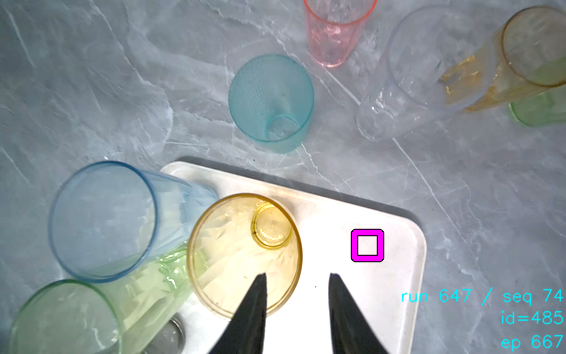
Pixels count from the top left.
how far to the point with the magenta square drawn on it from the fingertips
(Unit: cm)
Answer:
20.9 centimetres
